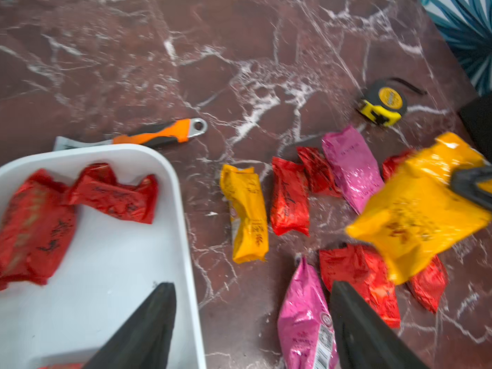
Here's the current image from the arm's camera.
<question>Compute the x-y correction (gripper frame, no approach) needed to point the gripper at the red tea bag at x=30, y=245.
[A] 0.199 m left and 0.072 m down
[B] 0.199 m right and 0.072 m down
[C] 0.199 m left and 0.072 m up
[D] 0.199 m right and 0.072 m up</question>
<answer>[A]</answer>
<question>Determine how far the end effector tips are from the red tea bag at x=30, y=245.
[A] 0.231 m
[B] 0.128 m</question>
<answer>[A]</answer>
